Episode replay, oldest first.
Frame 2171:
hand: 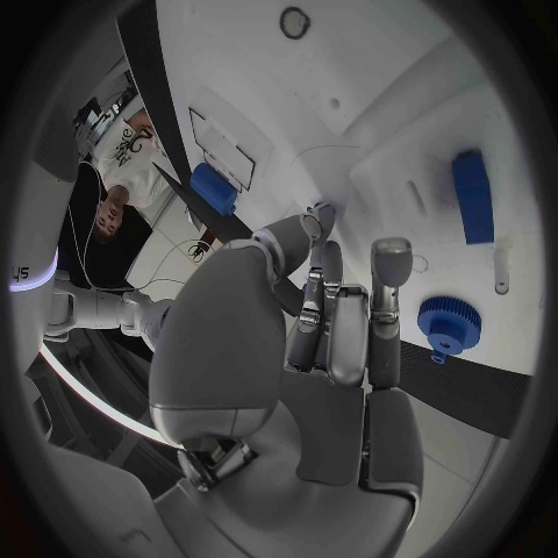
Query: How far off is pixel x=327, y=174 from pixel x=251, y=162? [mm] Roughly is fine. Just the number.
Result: 51
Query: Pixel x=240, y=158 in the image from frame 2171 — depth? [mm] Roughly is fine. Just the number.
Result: 102
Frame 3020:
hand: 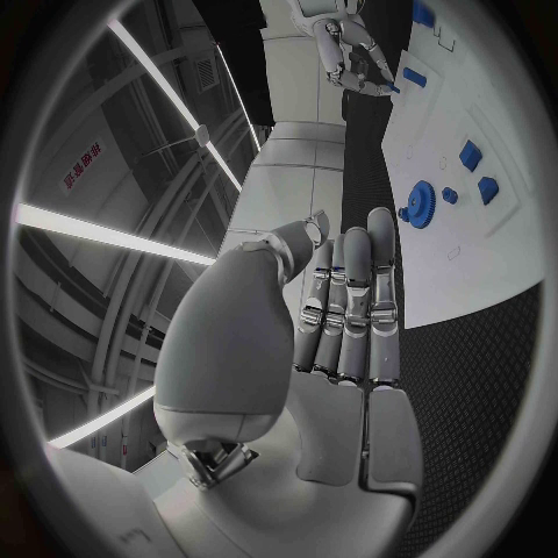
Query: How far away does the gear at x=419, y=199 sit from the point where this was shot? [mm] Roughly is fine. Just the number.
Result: 172
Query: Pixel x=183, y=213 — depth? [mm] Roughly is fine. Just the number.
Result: 2098
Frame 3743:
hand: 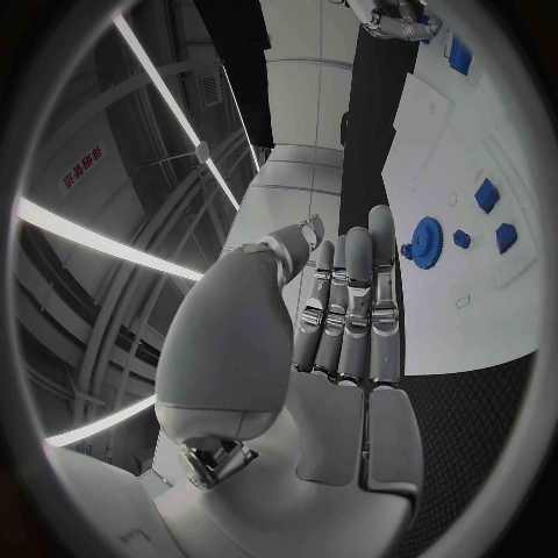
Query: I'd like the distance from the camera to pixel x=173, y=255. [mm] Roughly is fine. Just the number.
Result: 1972
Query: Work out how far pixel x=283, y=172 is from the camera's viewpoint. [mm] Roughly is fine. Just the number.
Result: 1983
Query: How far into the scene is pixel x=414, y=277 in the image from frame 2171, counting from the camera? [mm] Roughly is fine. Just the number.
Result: 95
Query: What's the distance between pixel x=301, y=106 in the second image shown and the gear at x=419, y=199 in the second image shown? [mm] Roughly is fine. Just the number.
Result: 1972
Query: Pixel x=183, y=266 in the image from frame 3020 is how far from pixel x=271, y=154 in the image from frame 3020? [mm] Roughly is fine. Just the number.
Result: 1830
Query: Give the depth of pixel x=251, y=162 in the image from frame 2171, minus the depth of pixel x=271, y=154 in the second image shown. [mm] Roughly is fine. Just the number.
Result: -1799
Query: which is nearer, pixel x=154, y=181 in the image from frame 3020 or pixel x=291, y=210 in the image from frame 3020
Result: pixel x=291, y=210 in the image from frame 3020
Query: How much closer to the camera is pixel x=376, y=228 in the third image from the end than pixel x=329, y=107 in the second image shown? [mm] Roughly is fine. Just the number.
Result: 1243
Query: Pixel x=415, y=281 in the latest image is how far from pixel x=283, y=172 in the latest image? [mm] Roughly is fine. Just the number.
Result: 2145
